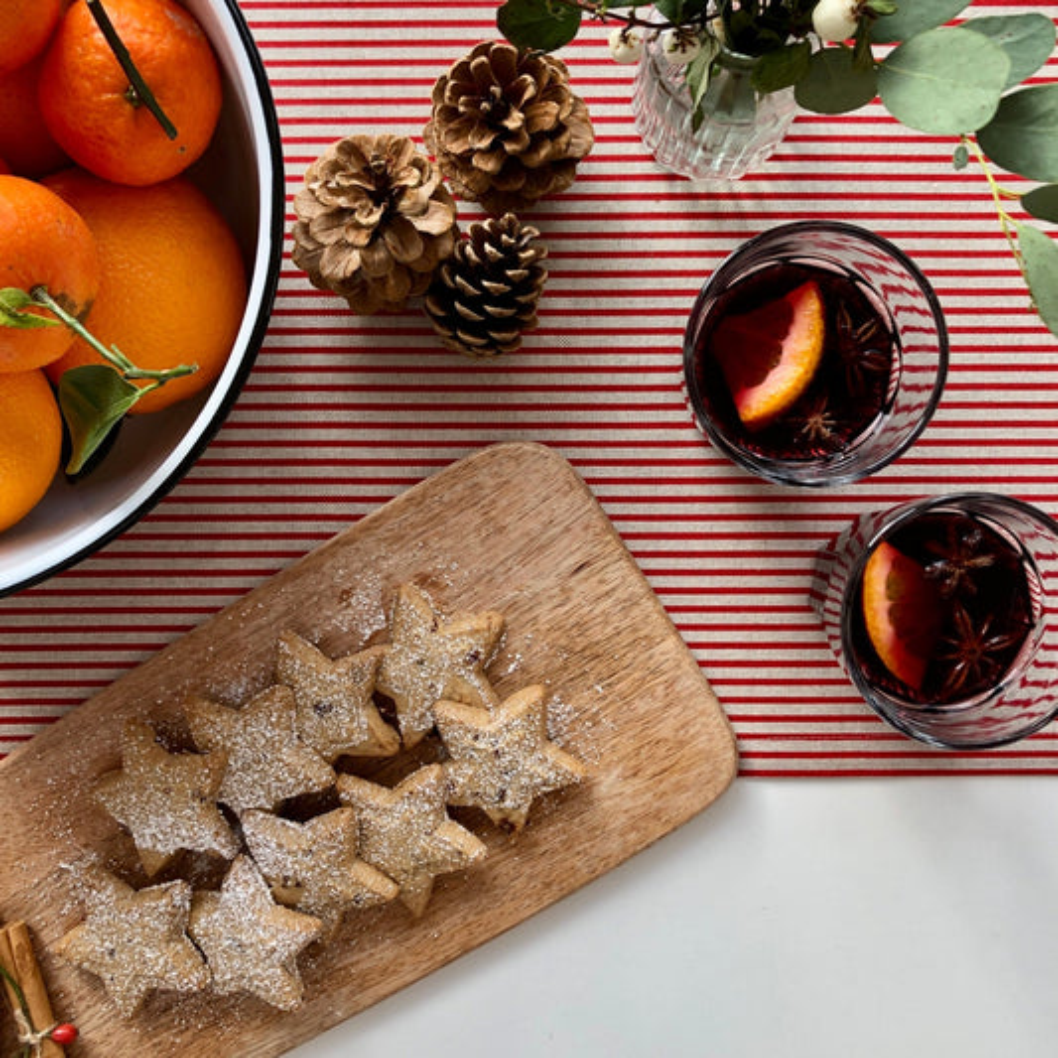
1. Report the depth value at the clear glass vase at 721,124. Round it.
23 in
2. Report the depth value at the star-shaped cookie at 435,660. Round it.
25 in
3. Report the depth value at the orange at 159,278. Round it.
21 in
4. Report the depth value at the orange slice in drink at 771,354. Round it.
24 in
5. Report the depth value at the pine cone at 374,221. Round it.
22 in
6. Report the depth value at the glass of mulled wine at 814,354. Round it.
24 in
